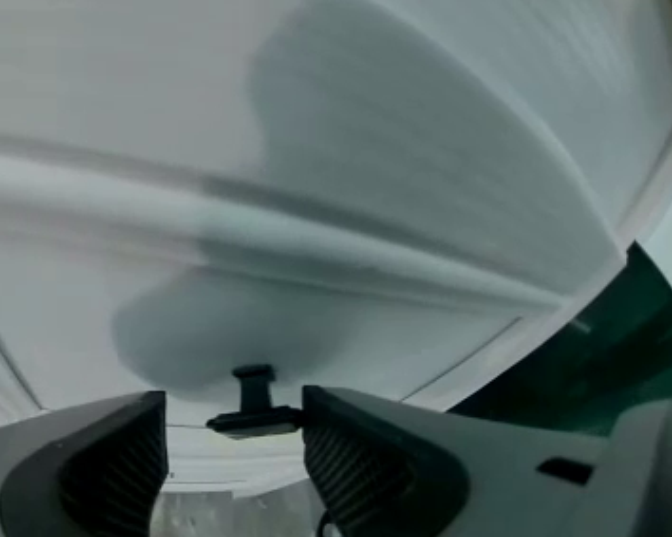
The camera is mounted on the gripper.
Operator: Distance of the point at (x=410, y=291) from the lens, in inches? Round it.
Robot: That's 4 inches.
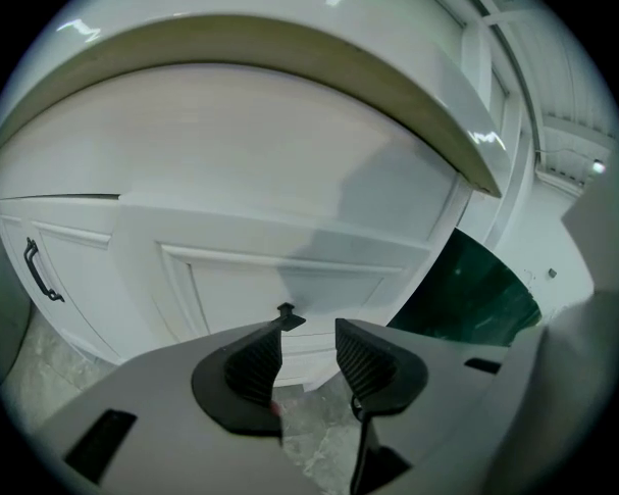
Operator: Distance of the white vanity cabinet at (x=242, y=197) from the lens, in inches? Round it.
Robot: That's 4 inches.
